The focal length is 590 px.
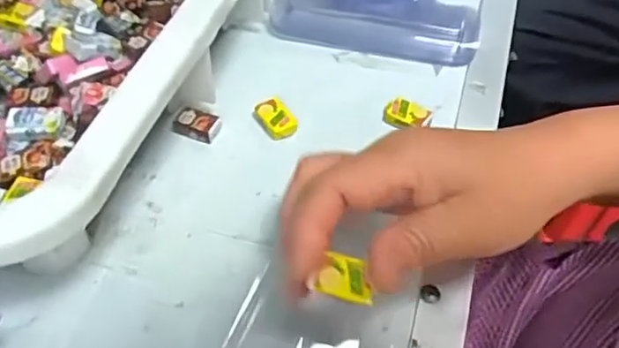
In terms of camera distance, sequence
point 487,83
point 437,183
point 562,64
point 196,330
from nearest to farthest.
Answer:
1. point 437,183
2. point 196,330
3. point 487,83
4. point 562,64

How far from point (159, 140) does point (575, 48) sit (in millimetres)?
475

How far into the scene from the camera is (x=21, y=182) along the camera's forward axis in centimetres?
27.7

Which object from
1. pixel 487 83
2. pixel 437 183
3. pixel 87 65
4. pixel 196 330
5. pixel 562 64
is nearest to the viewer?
pixel 437 183

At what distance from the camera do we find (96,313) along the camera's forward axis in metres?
0.283

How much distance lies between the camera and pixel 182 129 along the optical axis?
34.9 centimetres

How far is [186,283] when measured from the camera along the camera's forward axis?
296mm

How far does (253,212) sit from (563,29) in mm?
439

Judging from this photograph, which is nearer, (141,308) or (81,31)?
(141,308)

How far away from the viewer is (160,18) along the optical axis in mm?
338

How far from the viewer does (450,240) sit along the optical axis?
0.245m

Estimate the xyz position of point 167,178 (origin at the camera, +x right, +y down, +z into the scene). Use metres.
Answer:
(-0.080, 0.003, 0.333)

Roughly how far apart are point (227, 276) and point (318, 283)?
76mm

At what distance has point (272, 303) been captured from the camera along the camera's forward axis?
286mm

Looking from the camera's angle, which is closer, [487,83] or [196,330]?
[196,330]

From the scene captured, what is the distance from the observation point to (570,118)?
288mm

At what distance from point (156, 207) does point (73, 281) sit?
0.056 metres

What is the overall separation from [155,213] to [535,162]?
0.636 ft

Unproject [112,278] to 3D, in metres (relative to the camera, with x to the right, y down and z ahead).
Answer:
(-0.099, 0.052, 0.296)

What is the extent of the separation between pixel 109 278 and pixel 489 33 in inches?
12.05

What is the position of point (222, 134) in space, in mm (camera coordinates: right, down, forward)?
(-52, -23, 352)

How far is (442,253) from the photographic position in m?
0.245

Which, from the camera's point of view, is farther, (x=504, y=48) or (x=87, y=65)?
(x=504, y=48)
